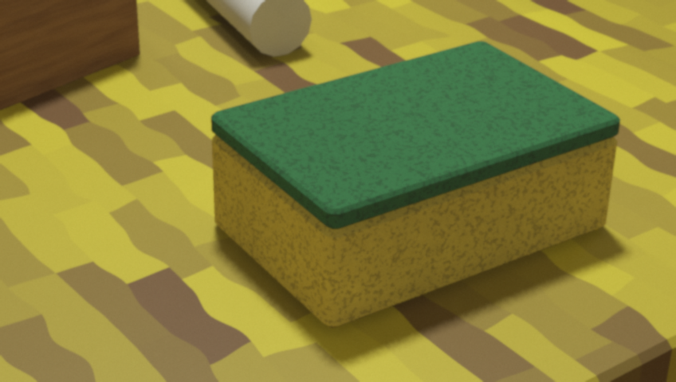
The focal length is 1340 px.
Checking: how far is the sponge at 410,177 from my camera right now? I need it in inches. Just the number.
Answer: 14
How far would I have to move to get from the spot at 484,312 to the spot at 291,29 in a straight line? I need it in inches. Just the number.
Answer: 7
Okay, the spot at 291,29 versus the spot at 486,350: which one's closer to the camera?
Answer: spot at 486,350
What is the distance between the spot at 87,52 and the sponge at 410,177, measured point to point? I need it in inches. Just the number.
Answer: 7
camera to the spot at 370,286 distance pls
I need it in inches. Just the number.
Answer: 14
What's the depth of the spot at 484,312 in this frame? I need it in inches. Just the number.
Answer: 14
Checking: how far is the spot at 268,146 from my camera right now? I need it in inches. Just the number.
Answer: 14
